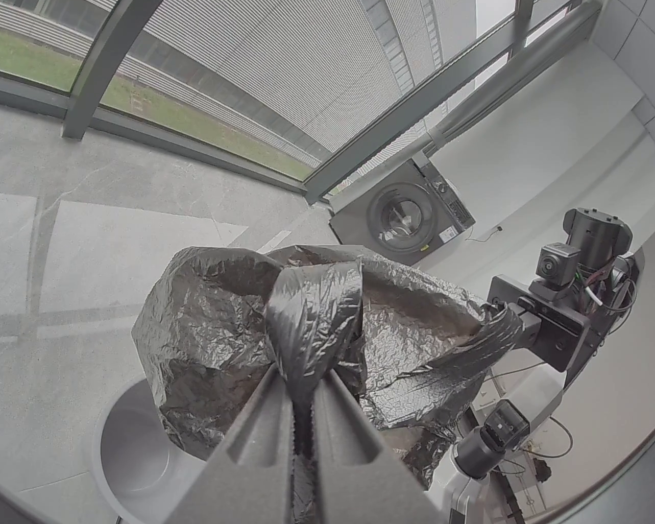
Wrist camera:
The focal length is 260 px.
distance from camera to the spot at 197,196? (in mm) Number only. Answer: 894
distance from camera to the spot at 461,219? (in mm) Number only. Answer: 1534
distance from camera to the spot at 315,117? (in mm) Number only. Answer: 1328
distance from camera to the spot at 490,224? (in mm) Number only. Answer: 1869
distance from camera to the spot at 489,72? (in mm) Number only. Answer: 1480
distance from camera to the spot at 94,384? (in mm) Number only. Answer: 379
